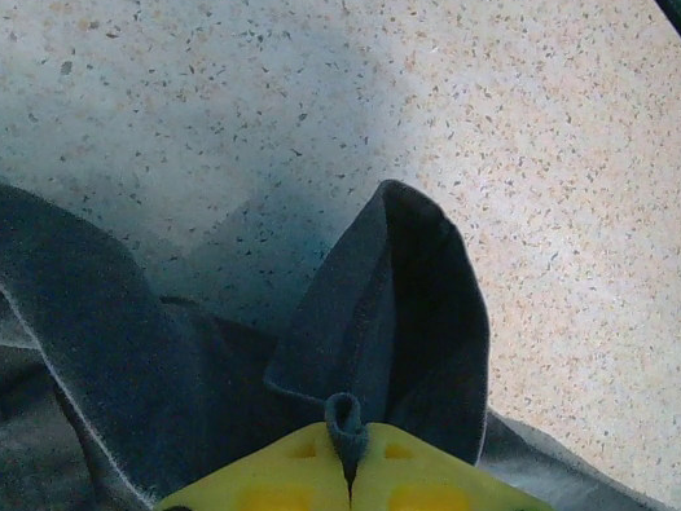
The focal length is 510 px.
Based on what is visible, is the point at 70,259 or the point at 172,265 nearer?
the point at 70,259

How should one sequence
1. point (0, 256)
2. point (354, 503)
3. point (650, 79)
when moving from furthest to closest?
point (650, 79)
point (0, 256)
point (354, 503)

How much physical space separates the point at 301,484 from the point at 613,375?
33.7 cm

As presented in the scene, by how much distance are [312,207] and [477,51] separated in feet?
0.411

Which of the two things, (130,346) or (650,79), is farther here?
(650,79)

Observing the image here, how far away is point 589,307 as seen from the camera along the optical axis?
0.324 metres

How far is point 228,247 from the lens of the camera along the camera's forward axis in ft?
0.730

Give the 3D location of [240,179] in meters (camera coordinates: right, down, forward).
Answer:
(-0.044, -0.033, 0.222)

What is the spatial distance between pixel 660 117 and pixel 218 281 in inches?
12.22

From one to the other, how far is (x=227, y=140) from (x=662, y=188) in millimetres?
298

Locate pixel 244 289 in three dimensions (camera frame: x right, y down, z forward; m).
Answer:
(-0.043, 0.015, 0.227)

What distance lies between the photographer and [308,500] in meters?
0.068

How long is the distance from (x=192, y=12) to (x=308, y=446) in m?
0.190

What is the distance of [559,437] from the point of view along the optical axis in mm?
324

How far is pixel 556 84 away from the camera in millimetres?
294

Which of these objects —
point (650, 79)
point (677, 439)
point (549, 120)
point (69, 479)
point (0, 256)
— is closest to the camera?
point (0, 256)

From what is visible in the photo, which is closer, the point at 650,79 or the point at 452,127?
the point at 452,127

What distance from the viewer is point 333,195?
9.50 inches

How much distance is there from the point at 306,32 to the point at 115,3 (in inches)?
3.09

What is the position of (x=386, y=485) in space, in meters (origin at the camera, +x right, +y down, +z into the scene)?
(0.006, 0.032, 0.068)

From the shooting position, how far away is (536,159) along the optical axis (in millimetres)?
293

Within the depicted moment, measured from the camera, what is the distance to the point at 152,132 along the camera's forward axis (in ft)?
0.674

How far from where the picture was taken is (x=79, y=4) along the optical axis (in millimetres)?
191
